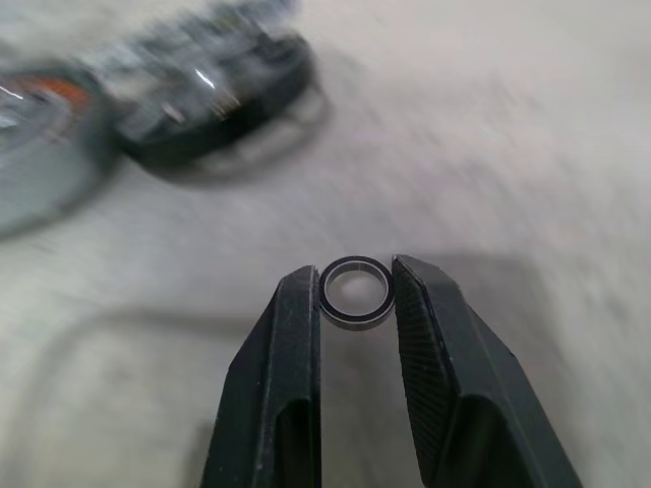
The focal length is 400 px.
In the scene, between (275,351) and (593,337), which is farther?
(593,337)

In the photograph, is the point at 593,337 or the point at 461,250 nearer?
the point at 593,337

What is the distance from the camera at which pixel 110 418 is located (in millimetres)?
107

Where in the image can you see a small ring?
[355, 291]

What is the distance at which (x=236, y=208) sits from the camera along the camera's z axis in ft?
0.49

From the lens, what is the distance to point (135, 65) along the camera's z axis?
17.5cm

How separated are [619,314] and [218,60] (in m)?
0.16

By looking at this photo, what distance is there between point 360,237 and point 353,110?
0.249 ft

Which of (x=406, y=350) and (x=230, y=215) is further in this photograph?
(x=230, y=215)

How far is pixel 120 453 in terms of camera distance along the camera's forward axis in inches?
3.97

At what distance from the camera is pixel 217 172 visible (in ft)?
0.54

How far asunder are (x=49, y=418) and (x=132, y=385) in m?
0.02

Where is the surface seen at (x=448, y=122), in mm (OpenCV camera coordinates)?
(54, -51, 170)

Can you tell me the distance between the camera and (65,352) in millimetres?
120

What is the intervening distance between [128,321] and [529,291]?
12.1cm

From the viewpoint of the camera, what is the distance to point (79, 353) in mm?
119

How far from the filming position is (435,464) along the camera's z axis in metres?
0.07

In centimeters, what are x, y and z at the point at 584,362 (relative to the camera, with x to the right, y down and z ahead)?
(6.8, 3.1, 10.3)
